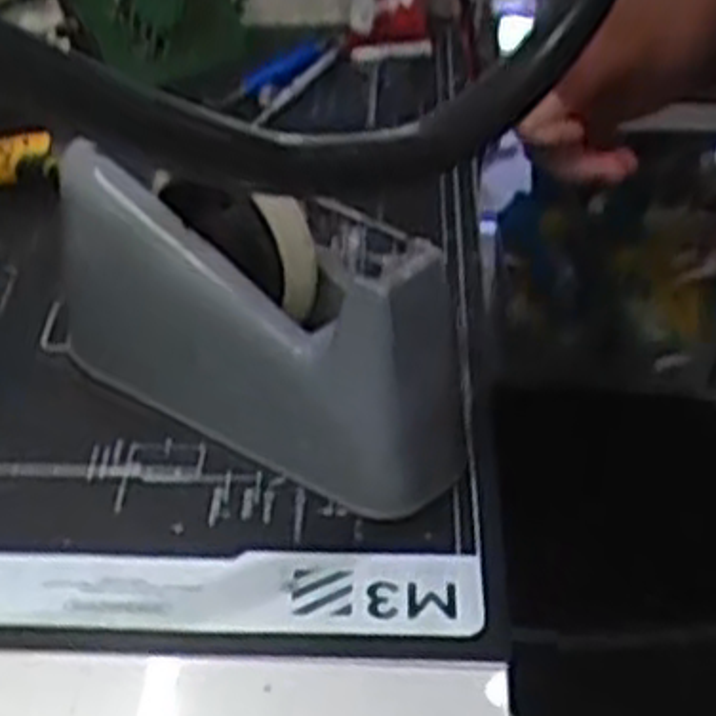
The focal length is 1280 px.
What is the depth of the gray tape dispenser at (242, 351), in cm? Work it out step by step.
Edge pixels: (63, 280), (460, 397)
Physical size ≈ 18.1 cm
Size in pixels = √((460 - 63)² + (397 - 280)²) = 414 px
Depth = focal length × physical size / size in pixels = 1280 × 18.1 / 414 = 56.0 cm
